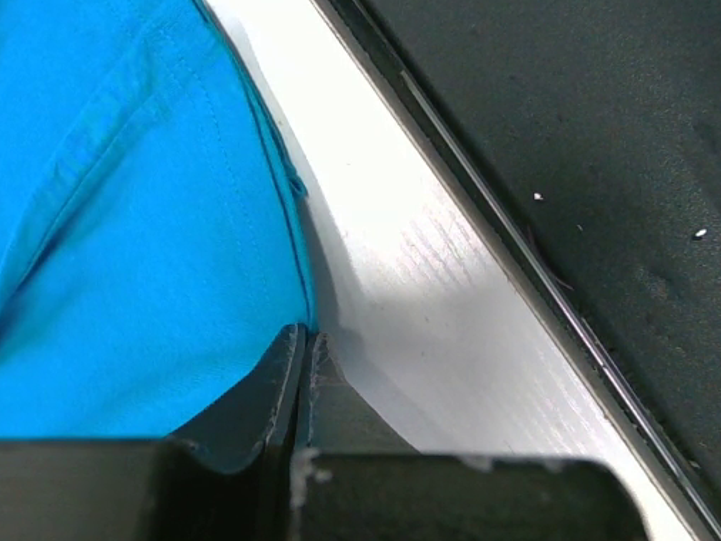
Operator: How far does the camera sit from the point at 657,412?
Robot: Roughly 5.2 inches
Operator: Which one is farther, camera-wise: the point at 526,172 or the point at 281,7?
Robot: The point at 281,7
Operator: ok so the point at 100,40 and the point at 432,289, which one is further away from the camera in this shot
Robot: The point at 100,40
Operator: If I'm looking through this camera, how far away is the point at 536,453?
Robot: Roughly 5.7 inches
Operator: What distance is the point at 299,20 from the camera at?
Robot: Roughly 6.1 inches
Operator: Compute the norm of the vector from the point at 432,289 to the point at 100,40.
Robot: Roughly 5.5 inches
